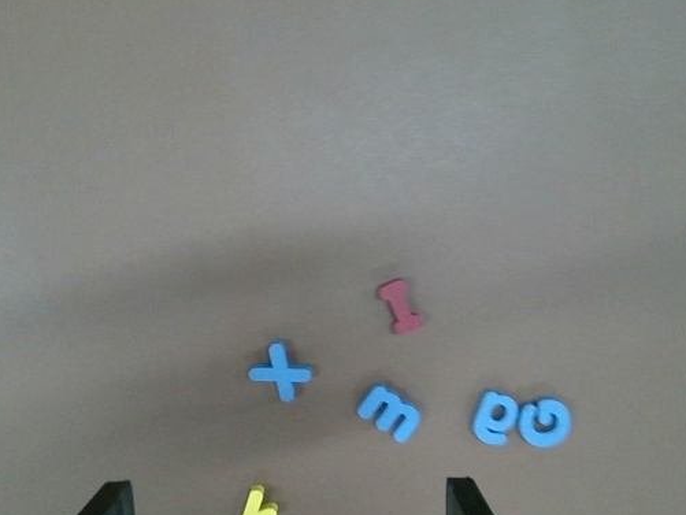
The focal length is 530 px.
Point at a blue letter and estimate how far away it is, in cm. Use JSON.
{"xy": [489, 429], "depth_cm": 33.2}
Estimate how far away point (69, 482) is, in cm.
34.5
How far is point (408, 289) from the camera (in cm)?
32.0
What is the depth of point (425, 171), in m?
0.307
